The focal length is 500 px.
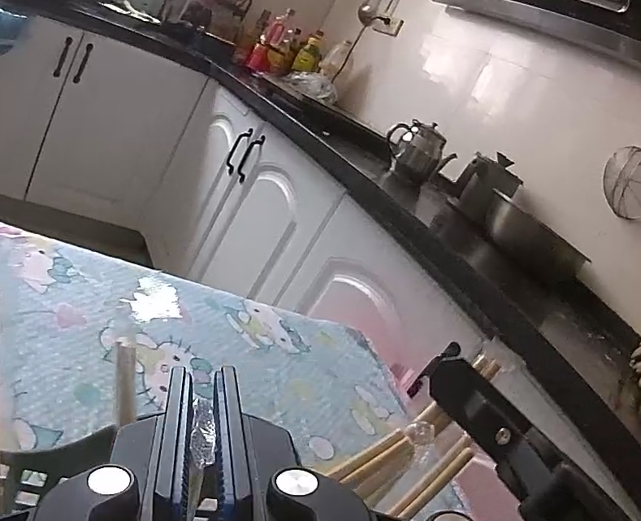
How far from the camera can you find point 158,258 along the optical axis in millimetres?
1483

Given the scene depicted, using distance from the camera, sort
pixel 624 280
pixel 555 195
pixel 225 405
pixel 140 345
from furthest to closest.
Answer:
pixel 555 195 → pixel 624 280 → pixel 140 345 → pixel 225 405

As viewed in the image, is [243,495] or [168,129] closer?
[243,495]

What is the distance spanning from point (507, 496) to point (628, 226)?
0.733 meters

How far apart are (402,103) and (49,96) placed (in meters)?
1.117

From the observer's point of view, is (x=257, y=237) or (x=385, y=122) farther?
(x=385, y=122)

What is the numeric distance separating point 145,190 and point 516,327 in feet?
4.355

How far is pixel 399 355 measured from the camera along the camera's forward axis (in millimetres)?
700

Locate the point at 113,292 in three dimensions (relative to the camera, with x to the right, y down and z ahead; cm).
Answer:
(-20.2, 3.1, 46.1)

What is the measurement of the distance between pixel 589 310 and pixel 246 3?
1639 millimetres

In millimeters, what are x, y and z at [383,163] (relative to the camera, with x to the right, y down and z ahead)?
(148, -218, 1133)

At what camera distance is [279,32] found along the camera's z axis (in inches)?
66.08

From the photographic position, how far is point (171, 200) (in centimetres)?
149.3

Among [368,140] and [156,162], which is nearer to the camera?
[368,140]

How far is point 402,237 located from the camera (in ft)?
2.432

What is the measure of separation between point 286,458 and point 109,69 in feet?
4.818

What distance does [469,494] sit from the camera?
1.788 feet

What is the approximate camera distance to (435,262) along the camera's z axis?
0.671 m

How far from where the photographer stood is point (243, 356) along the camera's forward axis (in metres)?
0.500

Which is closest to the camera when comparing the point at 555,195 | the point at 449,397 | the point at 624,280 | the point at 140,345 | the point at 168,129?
the point at 449,397

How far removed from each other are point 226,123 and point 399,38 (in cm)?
79.0

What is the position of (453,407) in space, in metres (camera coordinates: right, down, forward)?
(0.049, 0.051, 0.170)

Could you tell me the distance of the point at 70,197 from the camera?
1460mm
